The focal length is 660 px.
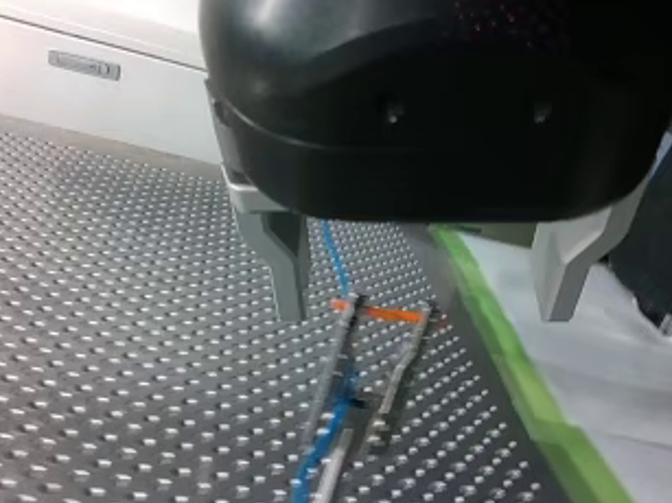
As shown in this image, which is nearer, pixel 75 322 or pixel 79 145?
pixel 75 322

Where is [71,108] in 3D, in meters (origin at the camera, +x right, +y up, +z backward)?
(-0.475, 0.257, -1.239)

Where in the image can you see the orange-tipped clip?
(386, 313)

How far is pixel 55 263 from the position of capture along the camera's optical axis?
1.699 feet

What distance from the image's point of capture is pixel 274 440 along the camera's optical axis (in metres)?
0.396

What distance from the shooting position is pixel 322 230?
0.727 m

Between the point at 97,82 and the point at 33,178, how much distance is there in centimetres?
63.7

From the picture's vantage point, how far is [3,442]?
34.8cm

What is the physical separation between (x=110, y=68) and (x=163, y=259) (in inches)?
30.44

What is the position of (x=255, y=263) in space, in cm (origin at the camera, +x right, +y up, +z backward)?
(-7.4, -1.1, -61.2)

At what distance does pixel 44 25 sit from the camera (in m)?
1.183

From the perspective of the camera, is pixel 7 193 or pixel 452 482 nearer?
pixel 452 482

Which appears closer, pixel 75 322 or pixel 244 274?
pixel 75 322

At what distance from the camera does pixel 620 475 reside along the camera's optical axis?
45.5 cm

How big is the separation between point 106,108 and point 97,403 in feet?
3.163

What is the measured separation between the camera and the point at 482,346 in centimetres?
58.1

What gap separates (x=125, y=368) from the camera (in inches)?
16.65

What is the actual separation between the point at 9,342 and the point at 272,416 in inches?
6.52
